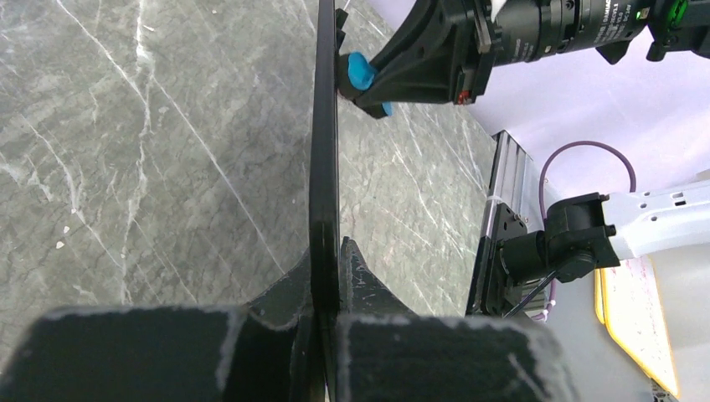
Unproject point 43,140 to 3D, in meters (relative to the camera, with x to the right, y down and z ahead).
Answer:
(-0.213, -0.043, 0.245)

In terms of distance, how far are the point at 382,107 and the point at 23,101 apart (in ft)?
0.867

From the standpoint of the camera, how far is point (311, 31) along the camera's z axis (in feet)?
1.511

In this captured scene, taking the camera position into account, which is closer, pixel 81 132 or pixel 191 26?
pixel 81 132

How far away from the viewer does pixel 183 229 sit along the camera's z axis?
0.279m

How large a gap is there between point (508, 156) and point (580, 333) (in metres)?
0.323

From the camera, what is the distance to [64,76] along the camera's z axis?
0.876 feet

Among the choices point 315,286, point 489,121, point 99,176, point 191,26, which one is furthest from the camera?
point 489,121

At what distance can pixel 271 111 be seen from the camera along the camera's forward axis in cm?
37.4

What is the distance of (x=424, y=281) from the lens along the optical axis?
1.372 feet

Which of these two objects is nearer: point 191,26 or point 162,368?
point 162,368

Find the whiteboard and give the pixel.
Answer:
(323, 125)

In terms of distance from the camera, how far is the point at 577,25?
0.797ft

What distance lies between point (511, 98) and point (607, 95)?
0.148m

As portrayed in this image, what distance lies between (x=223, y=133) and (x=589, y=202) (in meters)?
0.413

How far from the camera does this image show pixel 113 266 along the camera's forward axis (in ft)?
0.797

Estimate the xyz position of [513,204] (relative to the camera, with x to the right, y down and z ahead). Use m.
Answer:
(0.269, 0.003, 0.608)

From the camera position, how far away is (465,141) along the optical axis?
59.5 cm
